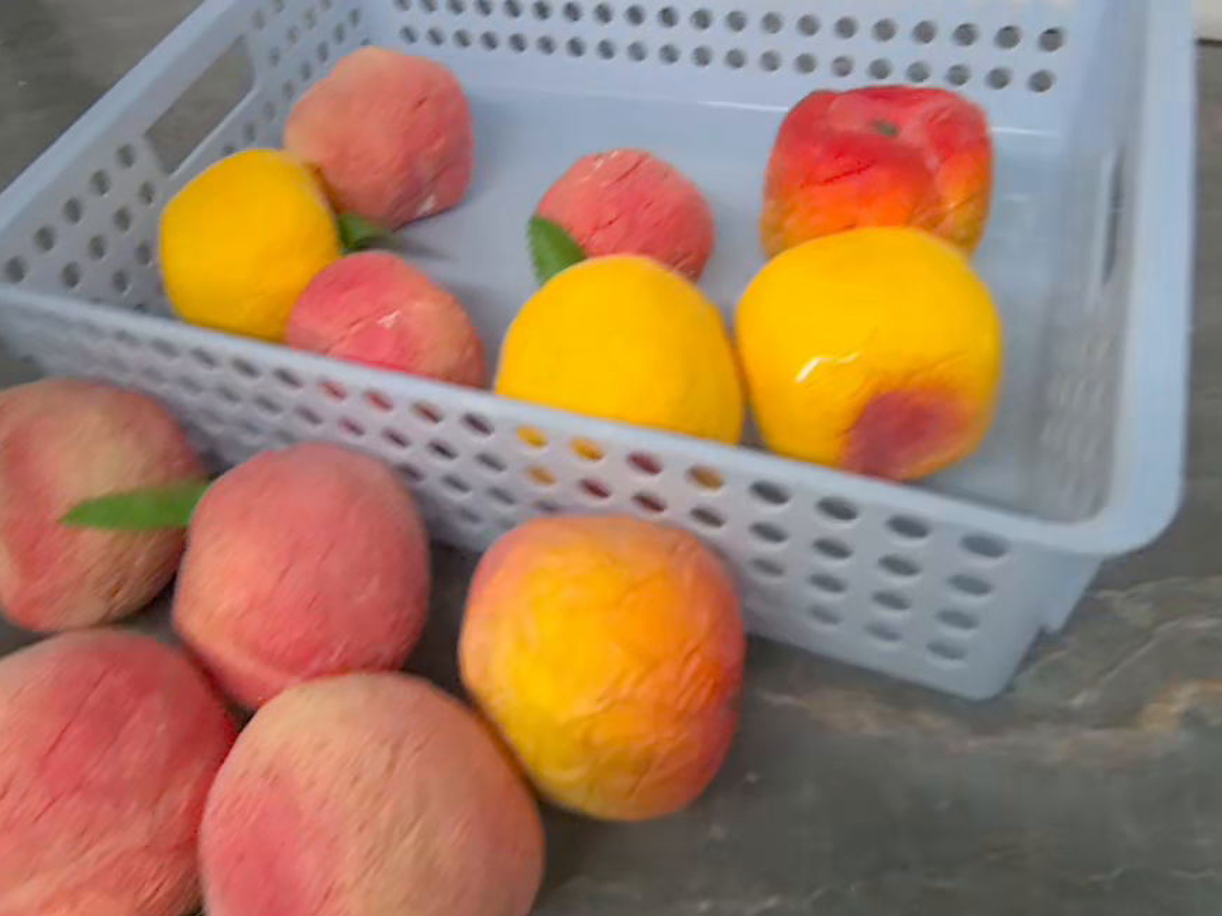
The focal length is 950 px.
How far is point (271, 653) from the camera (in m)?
0.232
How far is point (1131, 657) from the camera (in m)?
0.246
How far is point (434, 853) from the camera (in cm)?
18.7
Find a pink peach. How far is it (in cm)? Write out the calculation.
Pixel: (365, 851)
Endpoints: (203, 889), (534, 801)
Size in the image = √((534 − 203)² + (889 − 801)²) = 342 px
Real size ≈ 6.9 cm
Depth = focal length × real size / size in the image = 950 × 6.9 / 342 = 19.2 cm
